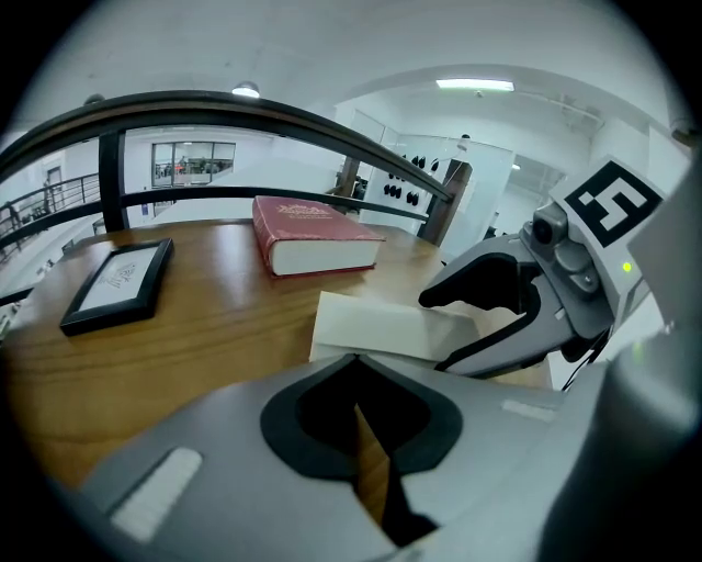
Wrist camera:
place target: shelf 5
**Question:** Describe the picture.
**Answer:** A wooden table by a dark railing holds a thick red book, a small black picture frame and a pale piece of paper, with two gray robotic grippers in the foreground.

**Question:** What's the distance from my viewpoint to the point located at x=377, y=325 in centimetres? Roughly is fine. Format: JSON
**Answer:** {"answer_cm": 13}

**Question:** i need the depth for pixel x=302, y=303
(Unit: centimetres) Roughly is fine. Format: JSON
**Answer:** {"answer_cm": 16}

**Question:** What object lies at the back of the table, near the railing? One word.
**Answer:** Book

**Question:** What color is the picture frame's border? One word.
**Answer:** Black

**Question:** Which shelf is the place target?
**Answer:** Shelf 5

